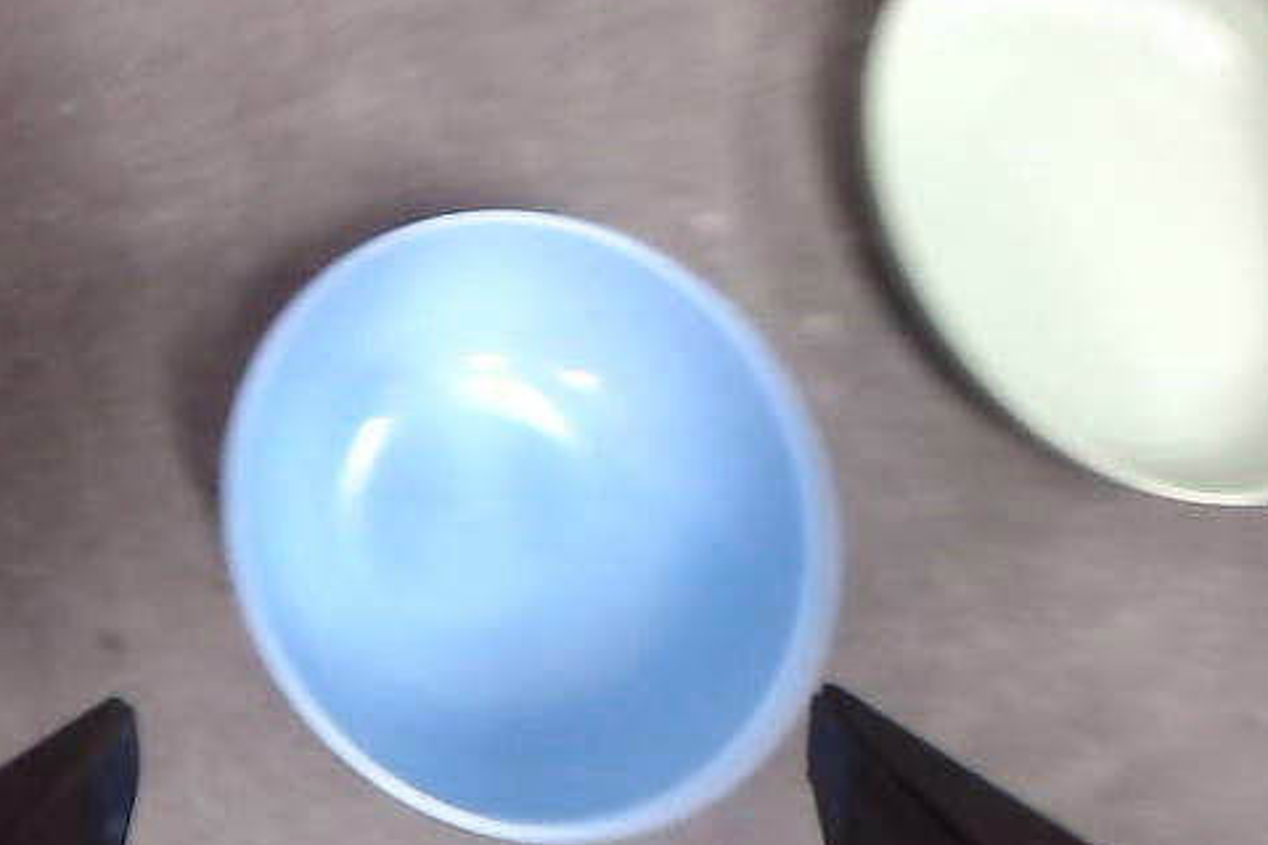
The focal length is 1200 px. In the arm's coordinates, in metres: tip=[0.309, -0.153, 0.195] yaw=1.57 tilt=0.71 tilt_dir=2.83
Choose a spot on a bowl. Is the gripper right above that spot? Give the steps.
Bowl: pixel (530, 544)
Spot straight below the gripper: (304, 785)
Error right in the image ≈ 0.054 m
Error up in the image ≈ 0.058 m
Image right, in the arm's axes = (cos(yaw), sin(yaw)) = (cos(1.57), sin(1.57)) = (0.001, 1.000)
Image up, in the arm's axes = (-sin(yaw), cos(yaw)) = (-1.000, 0.001)
Move = error right * image right + error up * image up = 0.054 * (0.001, 1.000) + 0.058 * (-1.000, 0.001) = (-0.058, 0.054) m
New position = tip + move = (0.309, -0.153) + (-0.058, 0.054) = (0.251, -0.099) m
Distance to move = sqrt((-0.058)^2 + 0.054^2) = 0.079 m
Lined up (within 0.02 m)? 0.079 >= 0.02, so no
